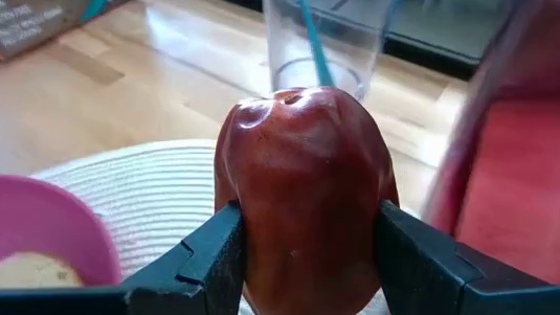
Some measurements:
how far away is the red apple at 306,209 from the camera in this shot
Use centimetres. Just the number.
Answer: 9.0
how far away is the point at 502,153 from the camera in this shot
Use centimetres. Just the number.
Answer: 10.6
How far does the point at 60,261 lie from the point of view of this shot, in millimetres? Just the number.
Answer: 167
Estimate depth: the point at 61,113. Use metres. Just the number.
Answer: 0.280
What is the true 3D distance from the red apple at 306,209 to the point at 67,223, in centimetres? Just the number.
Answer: 15.7
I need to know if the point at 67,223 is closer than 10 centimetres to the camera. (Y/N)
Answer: N
